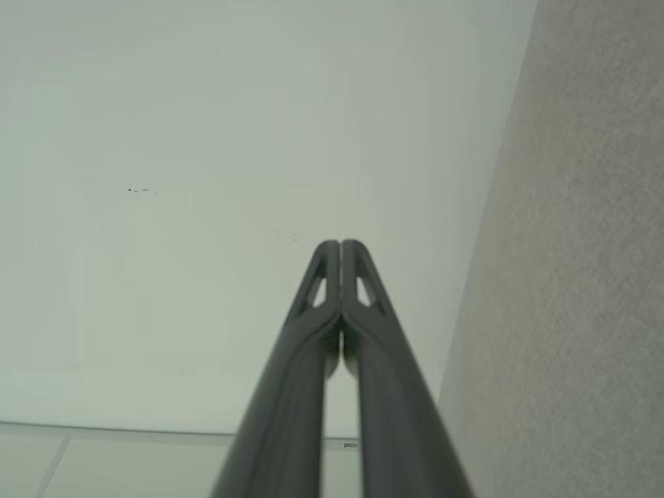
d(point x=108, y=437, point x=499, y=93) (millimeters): 1054
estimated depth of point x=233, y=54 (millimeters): 525
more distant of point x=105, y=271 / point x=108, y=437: point x=108, y=437
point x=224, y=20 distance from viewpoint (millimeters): 501
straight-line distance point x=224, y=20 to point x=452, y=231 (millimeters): 457
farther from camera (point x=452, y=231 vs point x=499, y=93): point x=452, y=231
